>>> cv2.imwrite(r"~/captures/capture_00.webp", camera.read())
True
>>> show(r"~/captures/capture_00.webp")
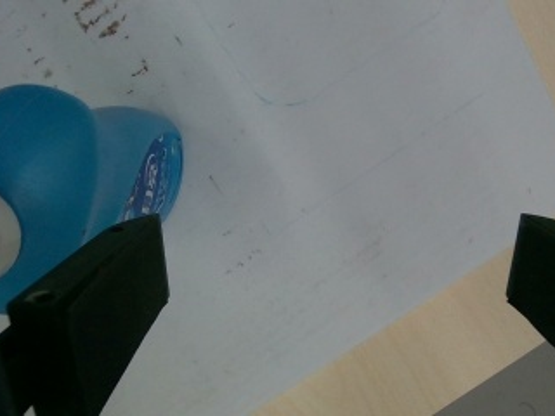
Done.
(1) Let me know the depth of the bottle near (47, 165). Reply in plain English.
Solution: Looks like 13.5 cm.
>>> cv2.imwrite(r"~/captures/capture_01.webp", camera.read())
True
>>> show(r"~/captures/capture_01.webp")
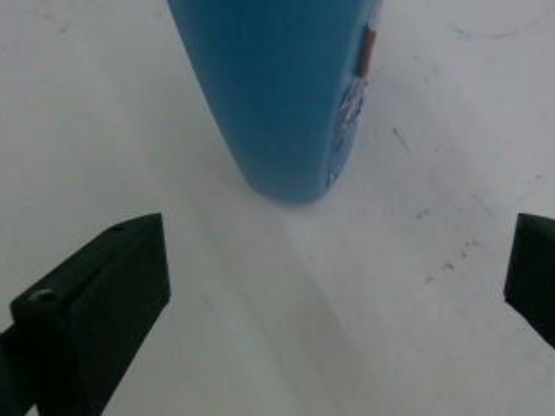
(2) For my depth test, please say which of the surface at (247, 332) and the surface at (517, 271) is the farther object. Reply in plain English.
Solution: Looks like the surface at (247, 332).
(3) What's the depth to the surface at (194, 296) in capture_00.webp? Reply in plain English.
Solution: Maybe 31.1 cm.
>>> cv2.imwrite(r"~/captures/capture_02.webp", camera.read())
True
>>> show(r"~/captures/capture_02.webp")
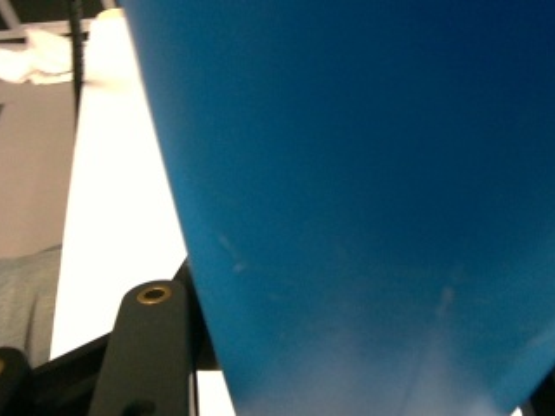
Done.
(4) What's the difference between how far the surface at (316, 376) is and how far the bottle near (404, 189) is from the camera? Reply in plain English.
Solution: The surface at (316, 376) sits 2.6 cm further back.
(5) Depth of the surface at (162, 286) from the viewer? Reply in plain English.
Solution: 8.3 cm, roughly.
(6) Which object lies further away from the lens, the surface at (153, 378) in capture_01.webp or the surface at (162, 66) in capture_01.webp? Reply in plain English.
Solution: The surface at (162, 66) in capture_01.webp, it's more distant.
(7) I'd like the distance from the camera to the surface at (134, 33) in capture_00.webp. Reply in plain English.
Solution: Somewhere near 27.6 cm.
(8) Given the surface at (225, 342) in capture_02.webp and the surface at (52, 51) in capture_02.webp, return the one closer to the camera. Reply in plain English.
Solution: Pretty sure it's the surface at (225, 342) in capture_02.webp.
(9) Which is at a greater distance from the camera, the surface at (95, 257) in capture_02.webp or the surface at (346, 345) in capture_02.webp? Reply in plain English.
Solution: The surface at (95, 257) in capture_02.webp is the more distant one.
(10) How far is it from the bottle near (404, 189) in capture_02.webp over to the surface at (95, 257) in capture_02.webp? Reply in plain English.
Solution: 27.3 cm
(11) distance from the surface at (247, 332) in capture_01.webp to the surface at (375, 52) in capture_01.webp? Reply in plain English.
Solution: 15.9 cm or so.
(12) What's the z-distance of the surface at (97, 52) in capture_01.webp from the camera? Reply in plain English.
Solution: Around 21.3 cm.
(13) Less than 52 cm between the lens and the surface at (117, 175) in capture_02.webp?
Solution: yes
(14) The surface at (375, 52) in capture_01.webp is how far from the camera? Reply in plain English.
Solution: It's about 20.1 cm away.
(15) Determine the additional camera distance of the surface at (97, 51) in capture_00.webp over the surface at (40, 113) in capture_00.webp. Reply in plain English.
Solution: 14.1 cm more distance.
